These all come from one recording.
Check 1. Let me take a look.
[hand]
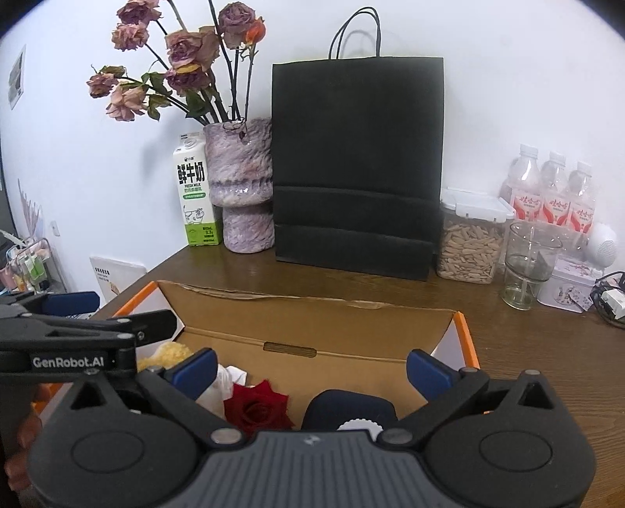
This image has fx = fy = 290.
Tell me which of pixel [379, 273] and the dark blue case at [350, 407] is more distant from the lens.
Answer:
Pixel [379, 273]
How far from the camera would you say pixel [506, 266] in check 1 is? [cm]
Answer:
34.9 cm
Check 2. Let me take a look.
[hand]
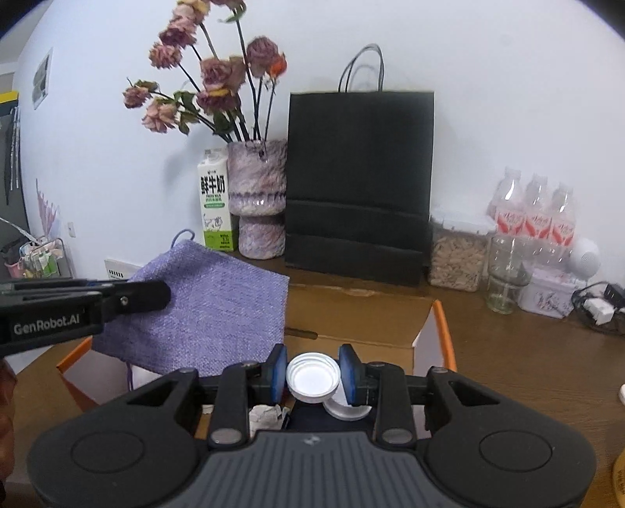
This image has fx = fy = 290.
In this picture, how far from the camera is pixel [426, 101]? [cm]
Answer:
34.8 cm
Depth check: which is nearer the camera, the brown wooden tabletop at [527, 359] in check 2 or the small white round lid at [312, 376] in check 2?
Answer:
The small white round lid
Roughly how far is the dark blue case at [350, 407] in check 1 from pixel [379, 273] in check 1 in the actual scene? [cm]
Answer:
26.6 cm
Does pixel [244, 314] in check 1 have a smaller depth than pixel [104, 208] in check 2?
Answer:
Yes
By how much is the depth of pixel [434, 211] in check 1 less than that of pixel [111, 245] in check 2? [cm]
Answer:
63.9 cm
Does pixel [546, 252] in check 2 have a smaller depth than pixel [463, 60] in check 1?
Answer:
No
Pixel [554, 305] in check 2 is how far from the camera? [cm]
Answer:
36.6 cm
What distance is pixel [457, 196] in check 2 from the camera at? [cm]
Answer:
49.4 cm
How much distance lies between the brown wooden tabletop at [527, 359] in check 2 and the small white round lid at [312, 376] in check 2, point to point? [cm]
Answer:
33.2 cm
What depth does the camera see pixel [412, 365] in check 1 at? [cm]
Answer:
12.6 cm
